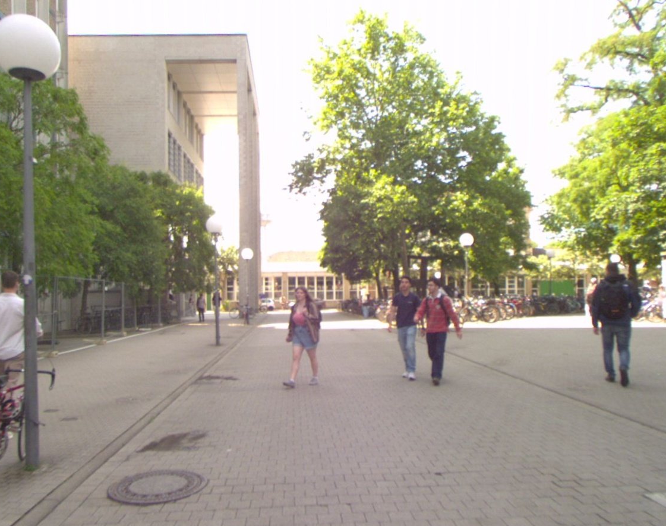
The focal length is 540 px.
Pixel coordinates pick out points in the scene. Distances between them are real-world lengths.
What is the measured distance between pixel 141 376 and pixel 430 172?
89.6ft

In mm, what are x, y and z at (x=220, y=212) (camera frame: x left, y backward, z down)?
(7044, -32924, -3020)

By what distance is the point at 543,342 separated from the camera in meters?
14.6

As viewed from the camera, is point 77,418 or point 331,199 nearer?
point 77,418

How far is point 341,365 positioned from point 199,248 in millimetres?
16949

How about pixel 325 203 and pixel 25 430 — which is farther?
pixel 325 203

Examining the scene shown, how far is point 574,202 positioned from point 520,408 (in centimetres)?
3071

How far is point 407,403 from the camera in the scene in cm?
764

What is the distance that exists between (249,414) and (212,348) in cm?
903

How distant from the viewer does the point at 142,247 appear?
71.2ft

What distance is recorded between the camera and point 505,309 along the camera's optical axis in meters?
24.5

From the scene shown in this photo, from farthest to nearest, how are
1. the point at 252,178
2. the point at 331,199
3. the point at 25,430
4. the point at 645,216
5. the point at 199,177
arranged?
the point at 199,177 → the point at 252,178 → the point at 331,199 → the point at 645,216 → the point at 25,430

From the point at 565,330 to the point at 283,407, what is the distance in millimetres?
12979

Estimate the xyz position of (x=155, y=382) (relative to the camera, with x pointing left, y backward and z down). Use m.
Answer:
(3.38, -9.90, 2.27)

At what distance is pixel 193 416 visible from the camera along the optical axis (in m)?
7.37

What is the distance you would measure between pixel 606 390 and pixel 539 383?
101 centimetres

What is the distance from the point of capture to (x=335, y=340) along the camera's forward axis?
1773 centimetres

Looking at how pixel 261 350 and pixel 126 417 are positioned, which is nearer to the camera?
pixel 126 417

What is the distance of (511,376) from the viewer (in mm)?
9605

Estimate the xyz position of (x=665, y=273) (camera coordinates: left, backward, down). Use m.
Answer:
(-11.50, -19.71, 0.44)

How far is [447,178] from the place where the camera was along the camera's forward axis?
39022mm

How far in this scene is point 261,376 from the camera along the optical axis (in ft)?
35.7

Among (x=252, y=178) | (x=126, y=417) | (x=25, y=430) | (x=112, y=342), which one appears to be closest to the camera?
(x=25, y=430)
